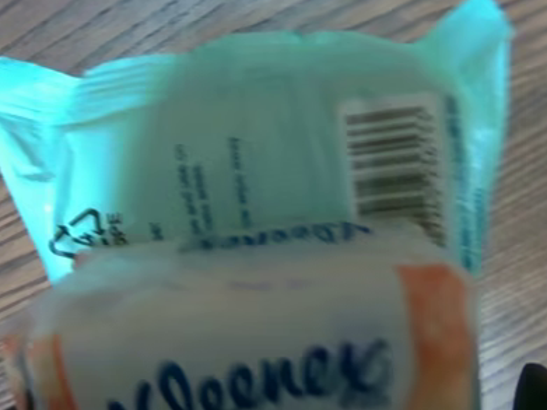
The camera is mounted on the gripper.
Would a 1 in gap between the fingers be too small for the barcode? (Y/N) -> N.
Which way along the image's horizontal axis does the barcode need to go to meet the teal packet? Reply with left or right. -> Left.
